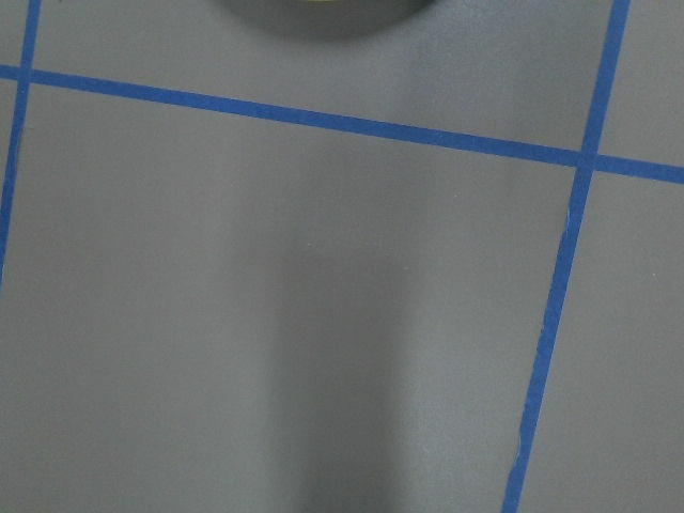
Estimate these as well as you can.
Input: Please tell me whether the spot at pixel (648, 176) or the spot at pixel (6, 86) is farther from the camera.
Output: The spot at pixel (6, 86) is further away.
Input: Estimate depth: the spot at pixel (482, 164). [inches]
Output: 12.7 in or so.
Input: How far does the spot at pixel (668, 448) lie from the point of view of this shot in inches?
Output: I'd say 12.4 in.
Input: What's the camera depth reading for the spot at pixel (412, 450) in inches?
Output: Close to 13.4 in.
Input: In this picture, how far from the camera is the spot at pixel (478, 462) in inches?
Output: Depth: 13.1 in.
Input: From the camera's point of view, is the spot at pixel (437, 89) more than 20 in away? True or false?
Output: False
